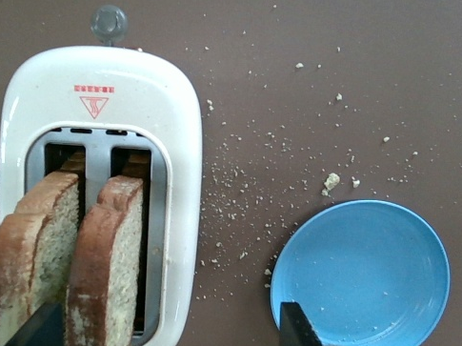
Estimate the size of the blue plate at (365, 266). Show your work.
True size ~ 17.7 cm
Opposite edges: (333, 345), (396, 205)
Size in the image = sqrt((396 - 333)**2 + (345 - 205)**2) = 154 px
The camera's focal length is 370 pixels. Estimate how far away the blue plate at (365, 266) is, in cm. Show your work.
Depth = focal length * true size / size in the image = 370 * 17.7 / 154 = 42.5 cm
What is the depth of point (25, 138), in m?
0.222
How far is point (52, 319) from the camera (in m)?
0.140
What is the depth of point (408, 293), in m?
0.415
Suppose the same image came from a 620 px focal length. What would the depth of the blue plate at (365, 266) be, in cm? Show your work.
Depth = focal length * true size / size in the image = 620 * 17.7 / 154 = 71.3 cm
